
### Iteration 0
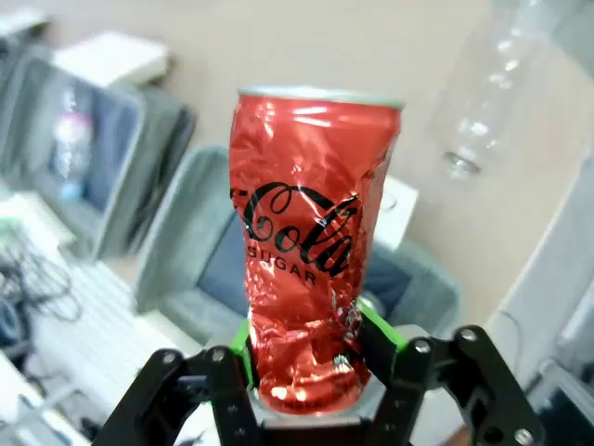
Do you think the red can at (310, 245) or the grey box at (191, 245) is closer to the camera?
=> the red can

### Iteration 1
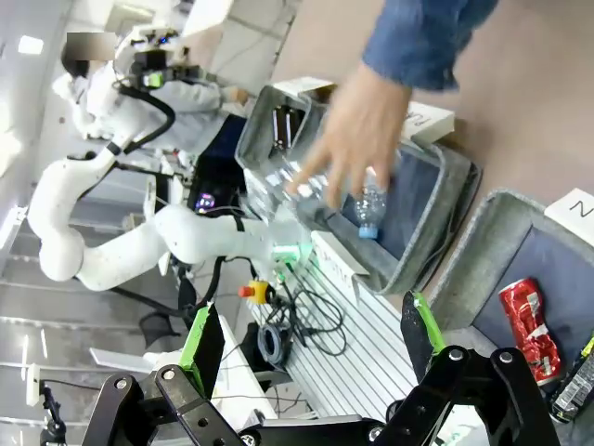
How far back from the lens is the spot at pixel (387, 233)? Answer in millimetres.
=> approximately 557 mm
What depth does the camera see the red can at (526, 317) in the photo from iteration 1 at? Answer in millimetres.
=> approximately 320 mm
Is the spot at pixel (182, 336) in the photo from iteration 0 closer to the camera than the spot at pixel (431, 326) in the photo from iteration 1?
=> no
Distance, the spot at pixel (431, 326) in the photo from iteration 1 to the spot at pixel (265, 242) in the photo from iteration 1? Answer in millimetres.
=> approximately 841 mm
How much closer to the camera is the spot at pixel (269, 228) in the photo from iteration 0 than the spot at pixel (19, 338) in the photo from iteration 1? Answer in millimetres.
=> 2609 mm
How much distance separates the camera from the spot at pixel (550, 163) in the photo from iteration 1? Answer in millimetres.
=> approximately 346 mm
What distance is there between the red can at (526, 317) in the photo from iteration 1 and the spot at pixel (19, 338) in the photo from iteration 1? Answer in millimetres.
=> approximately 4359 mm
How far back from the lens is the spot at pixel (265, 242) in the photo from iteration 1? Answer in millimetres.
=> approximately 940 mm
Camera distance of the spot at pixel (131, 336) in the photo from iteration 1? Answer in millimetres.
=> approximately 3609 mm
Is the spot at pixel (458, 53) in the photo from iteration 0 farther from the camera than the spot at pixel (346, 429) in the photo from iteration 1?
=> yes
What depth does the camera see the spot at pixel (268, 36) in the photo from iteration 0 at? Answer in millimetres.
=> approximately 363 mm
